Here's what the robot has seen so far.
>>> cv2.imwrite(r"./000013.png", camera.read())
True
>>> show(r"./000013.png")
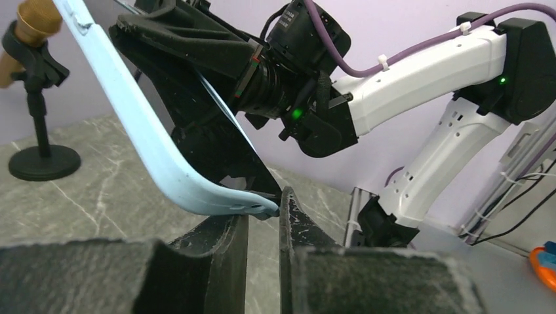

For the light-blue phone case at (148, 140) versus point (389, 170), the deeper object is point (389, 170).
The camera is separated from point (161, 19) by 164 mm.
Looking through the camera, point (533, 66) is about 298 mm away.
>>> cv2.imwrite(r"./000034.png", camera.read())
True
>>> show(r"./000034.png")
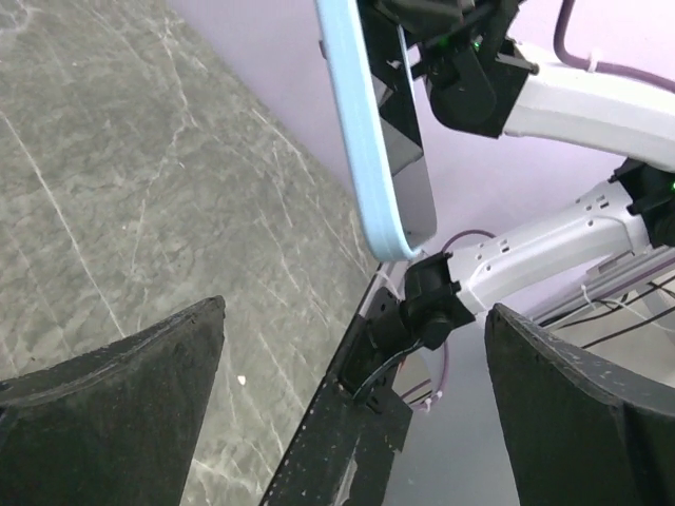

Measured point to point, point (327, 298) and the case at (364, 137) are 465 mm apart.
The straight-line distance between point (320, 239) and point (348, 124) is 516 mm.
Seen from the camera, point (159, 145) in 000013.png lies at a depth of 81 mm.
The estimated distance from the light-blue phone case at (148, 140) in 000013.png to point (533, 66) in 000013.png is 389 mm.
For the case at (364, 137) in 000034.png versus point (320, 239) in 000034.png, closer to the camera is the case at (364, 137) in 000034.png.
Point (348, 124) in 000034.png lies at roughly 130 mm from the camera.
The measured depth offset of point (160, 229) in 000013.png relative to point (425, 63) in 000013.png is 188 mm.
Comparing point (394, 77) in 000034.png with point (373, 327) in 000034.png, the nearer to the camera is point (394, 77) in 000034.png.
